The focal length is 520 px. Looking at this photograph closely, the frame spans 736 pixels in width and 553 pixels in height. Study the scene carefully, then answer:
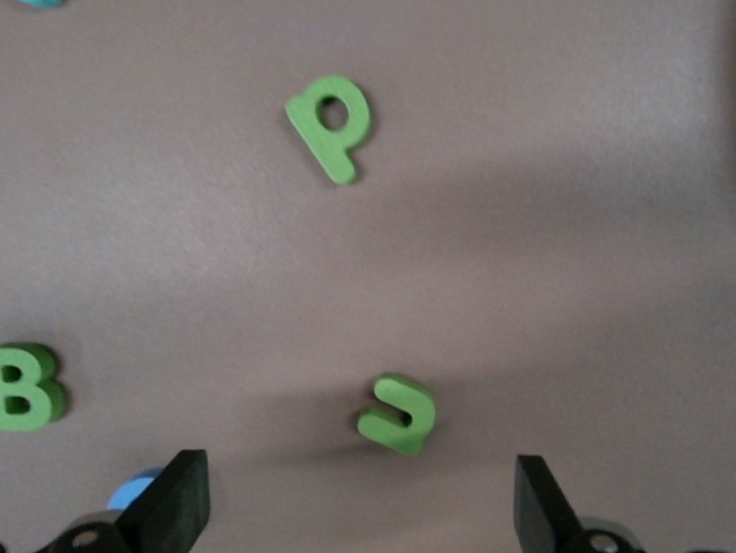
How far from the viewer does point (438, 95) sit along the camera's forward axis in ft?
0.578

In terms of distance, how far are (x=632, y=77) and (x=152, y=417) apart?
20.9cm

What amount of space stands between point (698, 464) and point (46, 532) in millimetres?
250

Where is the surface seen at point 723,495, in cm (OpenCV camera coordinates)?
(13.3, 8.2, 18.6)

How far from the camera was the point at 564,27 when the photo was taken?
6.70 inches

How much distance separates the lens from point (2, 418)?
19.5 centimetres

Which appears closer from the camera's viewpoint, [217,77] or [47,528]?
[217,77]

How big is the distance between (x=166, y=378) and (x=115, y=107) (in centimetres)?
9.8

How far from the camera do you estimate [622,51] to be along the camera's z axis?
17.0 cm

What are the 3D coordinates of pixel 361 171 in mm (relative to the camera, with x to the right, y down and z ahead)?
(-2, -36, 181)

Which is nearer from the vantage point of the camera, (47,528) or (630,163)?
(630,163)

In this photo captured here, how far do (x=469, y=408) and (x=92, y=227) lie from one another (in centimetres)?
15.0

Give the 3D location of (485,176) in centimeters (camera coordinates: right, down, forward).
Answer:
(4.1, -3.5, 17.8)

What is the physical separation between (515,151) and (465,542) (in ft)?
0.479

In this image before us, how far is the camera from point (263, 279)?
0.618 feet

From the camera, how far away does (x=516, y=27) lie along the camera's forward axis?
17.1cm

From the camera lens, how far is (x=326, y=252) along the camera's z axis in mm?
186

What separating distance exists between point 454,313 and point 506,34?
96 mm

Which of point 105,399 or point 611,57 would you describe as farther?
point 105,399

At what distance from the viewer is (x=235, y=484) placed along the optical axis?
7.84 inches

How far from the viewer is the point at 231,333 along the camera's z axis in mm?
192
